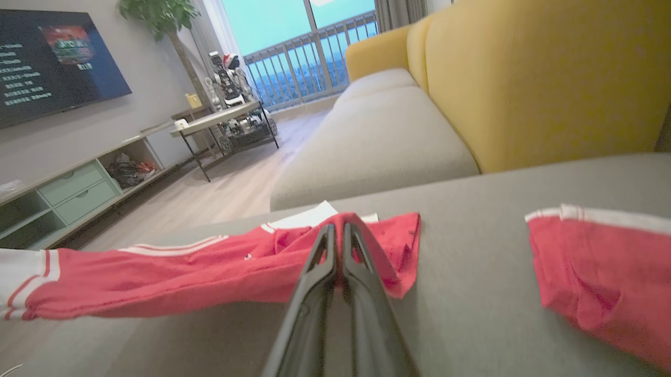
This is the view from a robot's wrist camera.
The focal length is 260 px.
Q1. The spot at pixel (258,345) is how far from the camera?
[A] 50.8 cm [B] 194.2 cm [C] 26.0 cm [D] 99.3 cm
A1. C

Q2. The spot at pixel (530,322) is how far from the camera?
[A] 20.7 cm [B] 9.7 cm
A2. A

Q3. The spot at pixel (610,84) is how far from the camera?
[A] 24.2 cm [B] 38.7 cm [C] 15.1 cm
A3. B

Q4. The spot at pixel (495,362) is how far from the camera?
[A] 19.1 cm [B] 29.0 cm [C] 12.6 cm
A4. A

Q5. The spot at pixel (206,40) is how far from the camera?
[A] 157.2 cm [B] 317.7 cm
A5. B

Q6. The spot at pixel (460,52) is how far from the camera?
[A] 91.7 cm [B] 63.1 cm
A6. B

